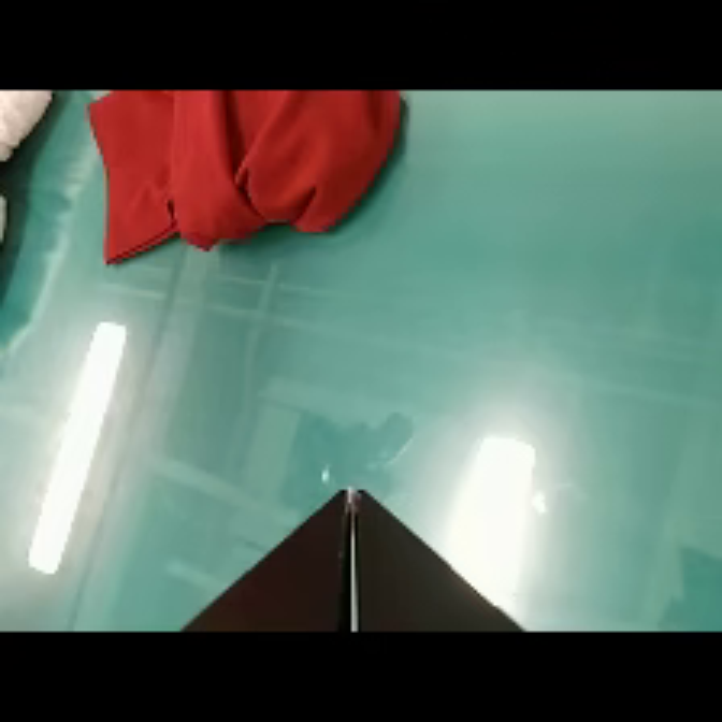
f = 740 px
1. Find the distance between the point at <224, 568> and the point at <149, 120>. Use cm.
approximately 37.3 centimetres
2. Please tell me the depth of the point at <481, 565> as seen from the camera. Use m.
approximately 0.409 metres
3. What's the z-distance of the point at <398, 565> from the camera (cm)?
approximately 12.7 centimetres
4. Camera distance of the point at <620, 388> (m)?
approximately 0.388 metres
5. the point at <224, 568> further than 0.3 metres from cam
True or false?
true
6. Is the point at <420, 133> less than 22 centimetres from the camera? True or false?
false
